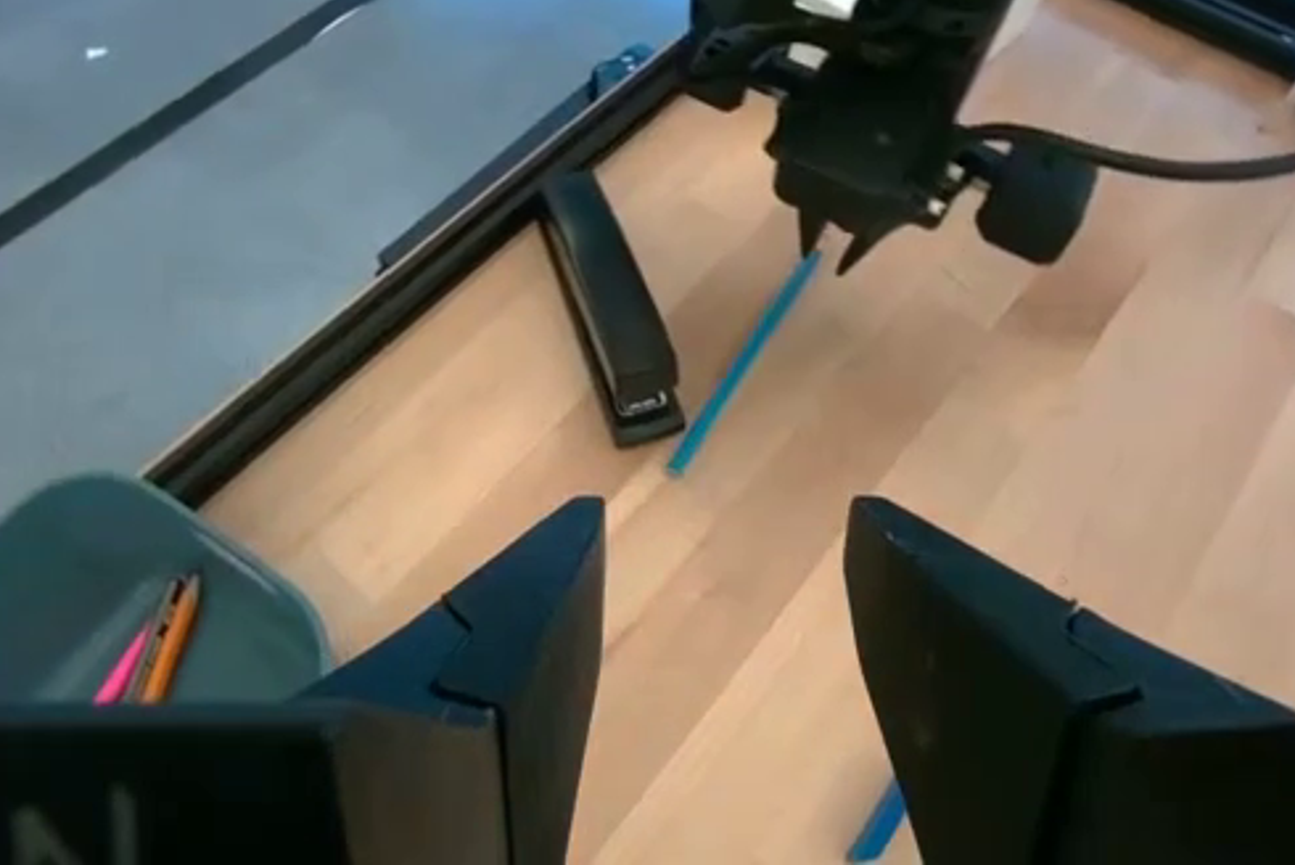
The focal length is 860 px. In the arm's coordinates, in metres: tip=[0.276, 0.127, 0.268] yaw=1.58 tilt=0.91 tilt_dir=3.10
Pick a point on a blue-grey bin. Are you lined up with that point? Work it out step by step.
Blue-grey bin: at (35, 572)
Spot straight below the gripper: (638, 813)
Gap right in the picture ≈ -0.238 m
Gap up in the picture ≈ 0.078 m
Picture right, in the arm's axes = (cos(yaw), sin(yaw)) = (cos(1.58), sin(1.58)) = (-0.009, 1.000)
Picture up, in the arm's axes = (-sin(yaw), cos(yaw)) = (-1.000, -0.009)
Move = gap right × picture right + gap up × picture up = -0.238 × (-0.009, 1.000) + 0.078 × (-1.000, -0.009) = (-0.076, -0.239) m
Target = tip + move = (0.276, 0.127) + (-0.076, -0.239) = (0.200, -0.112) m
Distance to move = √((-0.076)² + (-0.239)²) = 0.251 m
Lined up (within 0.02 m)? 0.251 ≥ 0.02, so no
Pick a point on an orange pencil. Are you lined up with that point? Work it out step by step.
Orange pencil: at (175, 636)
Spot straight below the gripper: (638, 813)
Gap right in the picture ≈ -0.198 m
Gap up in the picture ≈ 0.067 m
Picture right, in the arm's axes = (cos(yaw), sin(yaw)) = (cos(1.58), sin(1.58)) = (-0.009, 1.000)
Picture up, in the arm's axes = (-sin(yaw), cos(yaw)) = (-1.000, -0.009)
Move = gap right × picture right + gap up × picture up = -0.198 × (-0.009, 1.000) + 0.067 × (-1.000, -0.009) = (-0.065, -0.199) m
Target = tip + move = (0.276, 0.127) + (-0.065, -0.199) = (0.211, -0.072) m
Distance to move = √((-0.065)² + (-0.199)²) = 0.209 m
Lined up (within 0.02 m)? 0.209 ≥ 0.02, so no
